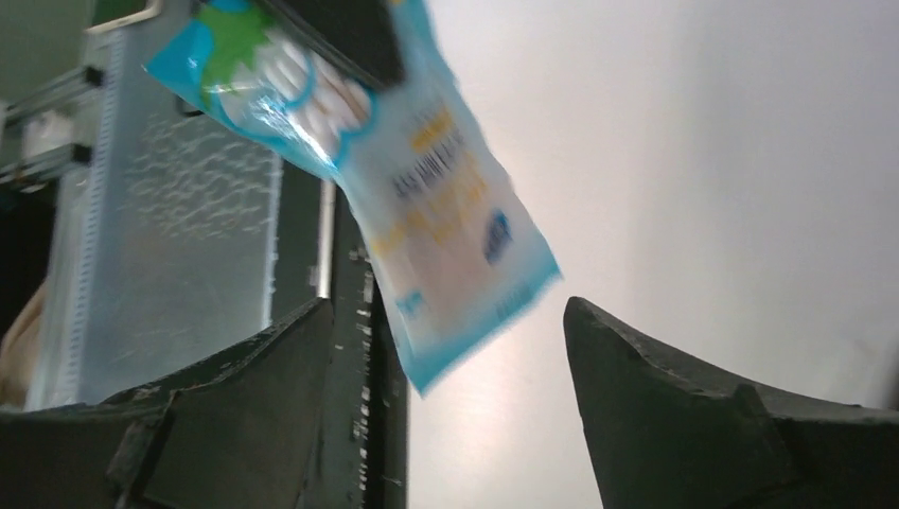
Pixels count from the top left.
depth of the blue packet

Estimated at 17.0cm.

Sideways, where's the blue packet compared to the fingertips?

My estimate is 0.6cm right.

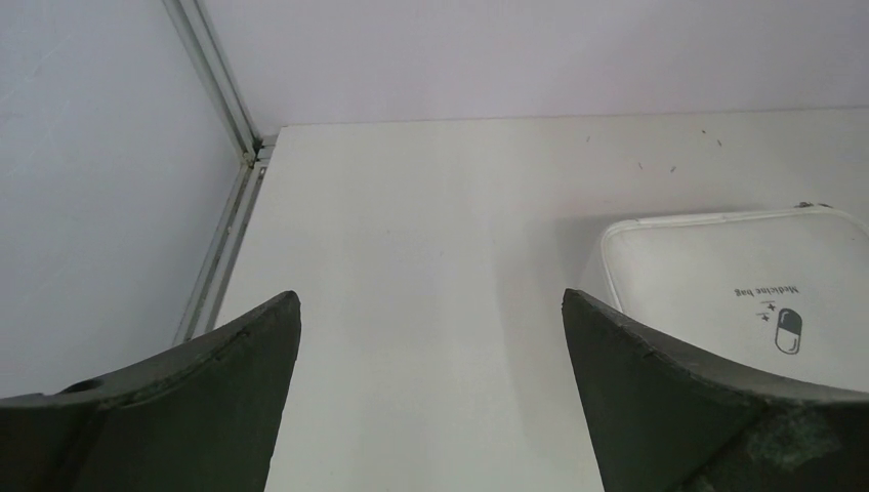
depth of the pill logo

Estimated at 34.5cm.

Sideways, where's the pill logo compared to the fingertips?

My estimate is 27.9cm right.

